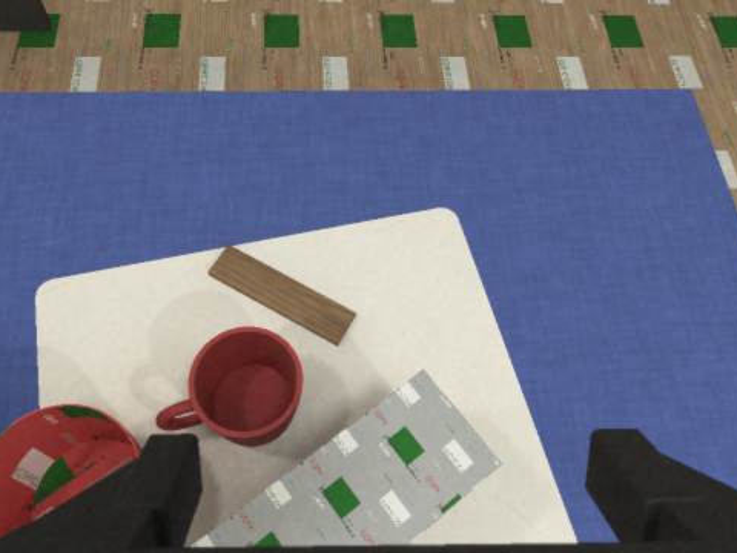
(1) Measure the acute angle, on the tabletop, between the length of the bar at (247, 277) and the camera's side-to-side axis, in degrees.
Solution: 28
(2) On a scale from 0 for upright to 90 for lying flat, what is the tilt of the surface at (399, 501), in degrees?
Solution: 90
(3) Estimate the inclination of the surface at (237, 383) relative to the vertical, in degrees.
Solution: 90
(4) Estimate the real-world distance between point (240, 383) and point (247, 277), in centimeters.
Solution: 10.3
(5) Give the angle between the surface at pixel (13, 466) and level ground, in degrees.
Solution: 85
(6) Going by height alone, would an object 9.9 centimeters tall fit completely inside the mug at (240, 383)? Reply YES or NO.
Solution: NO
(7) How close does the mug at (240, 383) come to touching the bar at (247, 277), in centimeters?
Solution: 4.5
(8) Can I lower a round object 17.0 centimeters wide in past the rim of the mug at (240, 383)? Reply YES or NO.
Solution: NO
